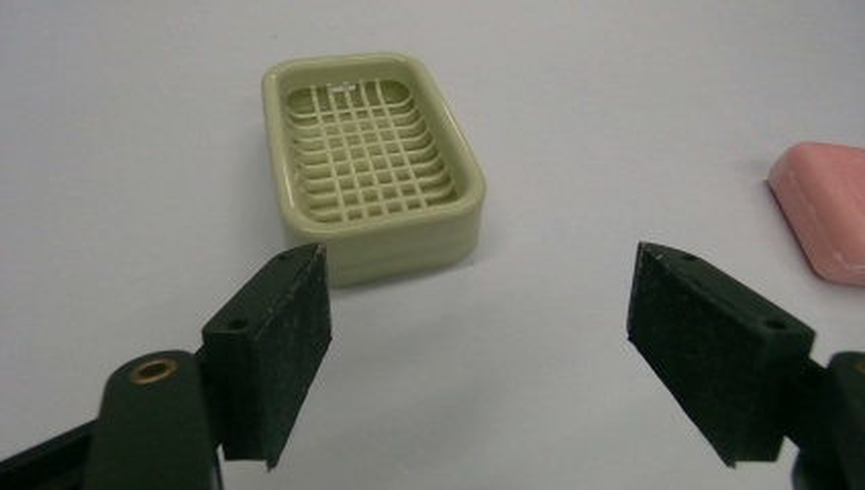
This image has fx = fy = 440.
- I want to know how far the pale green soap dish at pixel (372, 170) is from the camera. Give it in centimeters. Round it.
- approx. 20 cm
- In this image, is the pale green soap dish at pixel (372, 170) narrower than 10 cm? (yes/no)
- yes
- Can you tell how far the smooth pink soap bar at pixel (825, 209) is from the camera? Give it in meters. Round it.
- approx. 0.21 m
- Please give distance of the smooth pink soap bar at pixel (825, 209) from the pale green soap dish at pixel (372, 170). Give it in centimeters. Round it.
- approx. 21 cm
